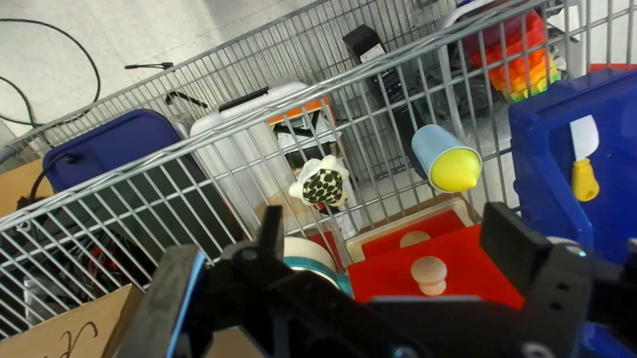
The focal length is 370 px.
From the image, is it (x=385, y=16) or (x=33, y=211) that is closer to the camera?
(x=33, y=211)

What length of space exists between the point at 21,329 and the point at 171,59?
70.5 centimetres

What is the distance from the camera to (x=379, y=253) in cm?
42.1

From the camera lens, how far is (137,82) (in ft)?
3.33

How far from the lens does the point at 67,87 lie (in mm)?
1002

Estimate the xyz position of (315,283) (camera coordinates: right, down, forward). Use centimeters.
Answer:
(-0.1, 2.7, 9.3)

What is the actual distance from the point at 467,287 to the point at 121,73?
1.05 m

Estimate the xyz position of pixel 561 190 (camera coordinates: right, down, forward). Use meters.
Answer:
(0.201, 0.010, 0.301)

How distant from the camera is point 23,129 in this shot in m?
1.04

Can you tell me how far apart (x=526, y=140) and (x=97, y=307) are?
0.50m

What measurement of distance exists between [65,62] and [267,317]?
1.15m

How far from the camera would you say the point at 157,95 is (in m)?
1.03

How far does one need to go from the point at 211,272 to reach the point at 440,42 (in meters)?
0.31

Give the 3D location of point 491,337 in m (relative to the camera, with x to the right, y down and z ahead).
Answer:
(0.040, 0.036, 0.084)

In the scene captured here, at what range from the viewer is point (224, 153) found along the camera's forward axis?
2.672ft

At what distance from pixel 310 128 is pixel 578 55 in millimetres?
625

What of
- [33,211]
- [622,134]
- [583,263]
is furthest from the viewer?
[33,211]

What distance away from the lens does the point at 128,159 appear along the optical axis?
0.77 m

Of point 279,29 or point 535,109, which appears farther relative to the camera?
point 279,29

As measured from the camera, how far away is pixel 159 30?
0.95m

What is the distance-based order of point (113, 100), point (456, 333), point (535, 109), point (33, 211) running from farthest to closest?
point (113, 100) > point (33, 211) > point (535, 109) > point (456, 333)

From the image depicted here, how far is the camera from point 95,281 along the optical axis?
555 mm

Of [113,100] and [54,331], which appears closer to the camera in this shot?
[54,331]
